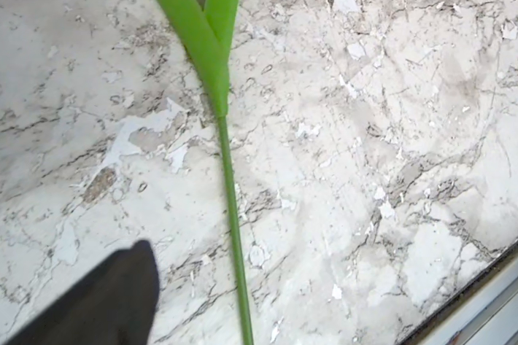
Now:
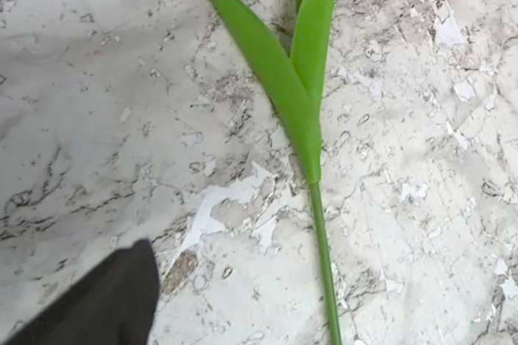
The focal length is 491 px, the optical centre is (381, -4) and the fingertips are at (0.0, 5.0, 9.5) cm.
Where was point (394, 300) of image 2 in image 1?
[287, 215]
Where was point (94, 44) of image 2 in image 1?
out of view
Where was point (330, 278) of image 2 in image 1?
[233, 196]
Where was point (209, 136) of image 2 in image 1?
[128, 75]
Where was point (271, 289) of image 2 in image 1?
[180, 202]
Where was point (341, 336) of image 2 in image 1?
[241, 242]
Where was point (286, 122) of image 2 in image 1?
[198, 67]
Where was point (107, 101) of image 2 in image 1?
[35, 39]
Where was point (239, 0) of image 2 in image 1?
out of view
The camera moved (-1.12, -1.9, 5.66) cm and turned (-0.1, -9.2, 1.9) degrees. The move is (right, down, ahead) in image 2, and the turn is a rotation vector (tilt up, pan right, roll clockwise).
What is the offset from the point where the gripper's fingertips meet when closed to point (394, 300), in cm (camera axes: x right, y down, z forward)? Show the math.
Same point in image 1: (287, 215)
Lens distortion: small
With the camera's turn undone = (287, 215) rotated by (0.1, 9.2, -1.9) degrees = (374, 212)
Parallax in y = 212 - 300 = -88 px
Pixels from centre = 212 - (-4) = 216 px
Depth = (focal length * move down - pixels from centre * move ahead) / parallax = (491 * (-1.9) - 216 * 5.66) / (-88) = (-932.9 - 1222.56) / (-88) = -2155.46 / (-88) = 24.5 cm
Right of the camera: about 0.6 cm
Down from the camera: about 14.3 cm
From the fingertips = (right, down, depth) - fingertips = (0.6, 14.3, 24.5) - (0.0, 5.0, 9.5) = (0.6, 9.3, 15.0) cm
Between the fingers? no
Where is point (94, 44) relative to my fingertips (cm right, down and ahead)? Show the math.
Same point in image 1: out of view, so can't triangulate
Depth by eye: about 22.7 cm
Right of the camera = (x - centre x) * depth / focal length = (94 - 381) * 22.7 / 491 = -13.3 cm
Down from the camera = (y - centre y) * depth / focal length = (44 - (-4)) * 22.7 / 491 = 2.2 cm
From the fingertips = (right, down, depth) - fingertips = (-13.3, 2.2, 22.7) - (0.0, 5.0, 9.5) = (-13.3, -2.8, 13.2) cm
Between the fingers? no
